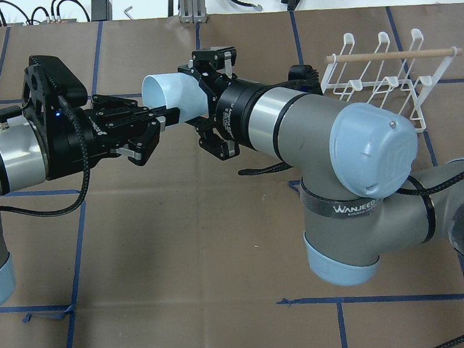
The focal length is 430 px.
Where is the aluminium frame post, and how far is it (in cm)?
(191, 0), 100.6 cm
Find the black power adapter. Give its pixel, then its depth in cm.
(101, 7), 120.5 cm
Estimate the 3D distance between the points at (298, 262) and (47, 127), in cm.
55.3
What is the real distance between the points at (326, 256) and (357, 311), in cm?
39.3
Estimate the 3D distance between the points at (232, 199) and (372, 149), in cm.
52.7
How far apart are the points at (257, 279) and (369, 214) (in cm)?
41.9
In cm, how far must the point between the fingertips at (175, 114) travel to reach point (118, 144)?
11.1
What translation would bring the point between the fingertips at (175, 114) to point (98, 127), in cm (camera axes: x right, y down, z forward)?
-8.7, 2.8, -6.5
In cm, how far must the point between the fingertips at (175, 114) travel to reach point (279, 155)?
17.9
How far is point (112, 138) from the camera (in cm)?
48.3
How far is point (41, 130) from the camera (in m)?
0.43
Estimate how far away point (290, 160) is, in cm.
42.6
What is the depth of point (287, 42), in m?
1.03
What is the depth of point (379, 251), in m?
0.43
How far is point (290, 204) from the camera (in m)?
0.86
